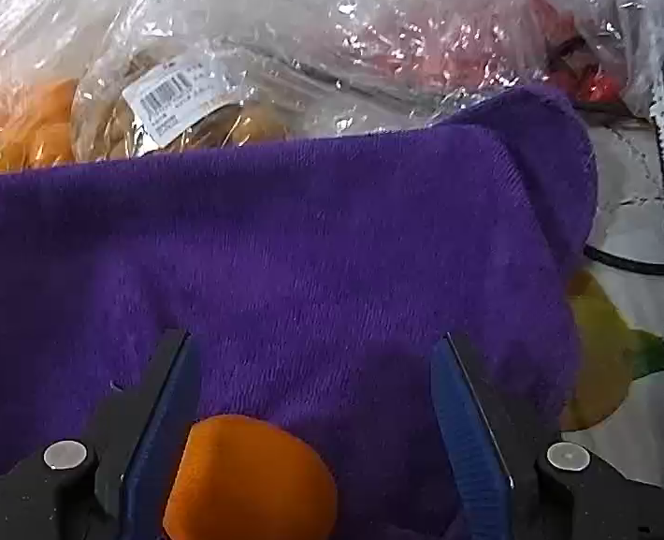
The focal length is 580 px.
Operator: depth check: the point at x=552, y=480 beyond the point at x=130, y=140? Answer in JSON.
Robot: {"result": false}
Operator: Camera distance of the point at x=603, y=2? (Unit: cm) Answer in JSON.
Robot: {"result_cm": 17.7}
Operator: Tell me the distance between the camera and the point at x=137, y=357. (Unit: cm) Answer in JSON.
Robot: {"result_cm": 18.8}
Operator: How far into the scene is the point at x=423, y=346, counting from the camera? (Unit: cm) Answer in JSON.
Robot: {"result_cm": 17.5}
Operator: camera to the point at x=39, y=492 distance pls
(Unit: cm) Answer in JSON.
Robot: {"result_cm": 6.8}
